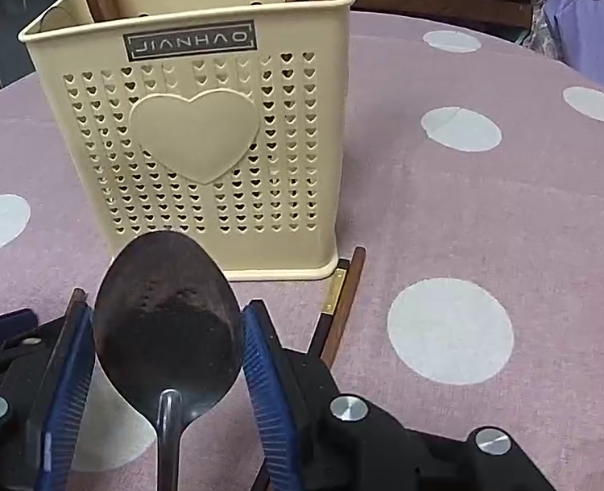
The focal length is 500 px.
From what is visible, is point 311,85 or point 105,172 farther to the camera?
point 105,172

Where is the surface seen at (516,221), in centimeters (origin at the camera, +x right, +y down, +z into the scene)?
(14.8, -1.2, 31.5)

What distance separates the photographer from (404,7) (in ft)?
2.357

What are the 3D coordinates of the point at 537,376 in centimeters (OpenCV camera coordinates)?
(12.6, 6.9, 23.2)

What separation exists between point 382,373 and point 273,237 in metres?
0.091

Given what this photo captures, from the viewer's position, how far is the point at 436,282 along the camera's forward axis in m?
0.279

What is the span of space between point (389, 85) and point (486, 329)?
278 millimetres

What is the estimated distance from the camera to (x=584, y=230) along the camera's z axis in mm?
306

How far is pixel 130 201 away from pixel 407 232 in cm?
16.9

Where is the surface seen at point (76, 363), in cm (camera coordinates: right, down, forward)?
(-4.4, 2.5, 9.1)

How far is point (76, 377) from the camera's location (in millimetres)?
89

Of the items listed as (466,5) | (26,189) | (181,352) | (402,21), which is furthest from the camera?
(466,5)

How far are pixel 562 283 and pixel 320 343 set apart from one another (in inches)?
6.15

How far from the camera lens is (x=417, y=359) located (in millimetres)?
243

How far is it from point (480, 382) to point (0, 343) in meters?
0.230

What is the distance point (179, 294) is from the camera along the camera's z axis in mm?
115

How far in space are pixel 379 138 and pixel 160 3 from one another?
211 millimetres

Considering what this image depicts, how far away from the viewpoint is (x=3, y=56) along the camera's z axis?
0.796 metres

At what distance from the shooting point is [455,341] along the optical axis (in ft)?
0.822

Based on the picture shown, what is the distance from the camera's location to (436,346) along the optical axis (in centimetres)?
24.9

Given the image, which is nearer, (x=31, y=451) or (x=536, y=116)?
(x=31, y=451)

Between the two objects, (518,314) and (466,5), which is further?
(466,5)

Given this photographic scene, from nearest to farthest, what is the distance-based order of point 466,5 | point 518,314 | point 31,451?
point 31,451 → point 518,314 → point 466,5
